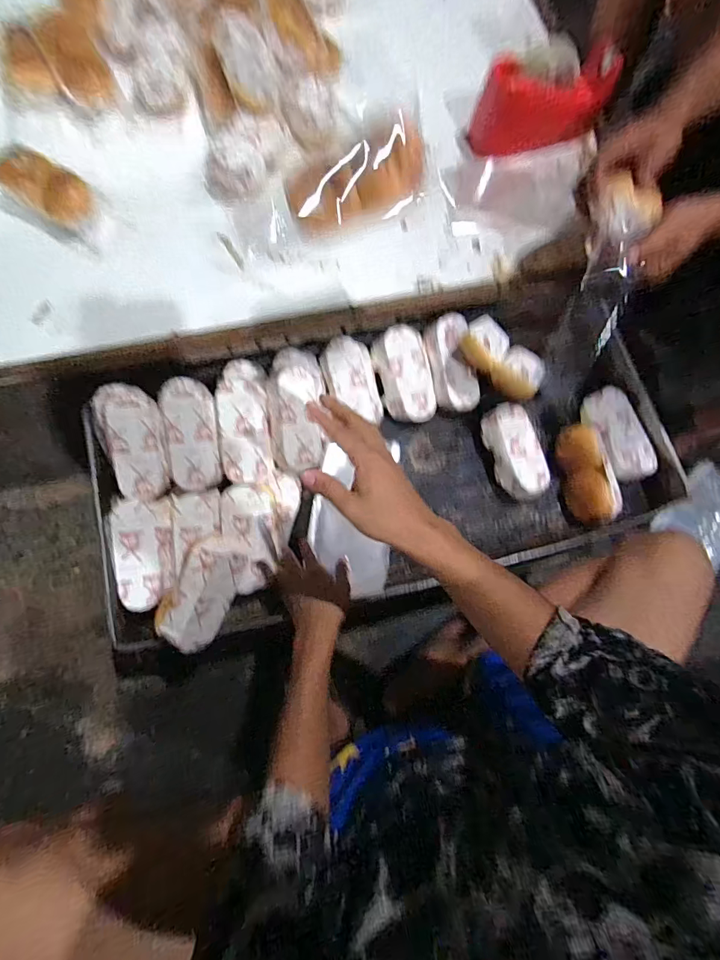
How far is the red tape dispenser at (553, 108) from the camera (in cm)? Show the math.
Endpoints: (471, 150), (622, 59)
True span ≈ 27.5 cm
Apparent span = √((622 - 471)² + (150 - 59)²) = 176 px
Focal length ≈ 430 px
Depth = focal length × true span / apparent span = 430 × 27.5 / 176 = 67.2 cm
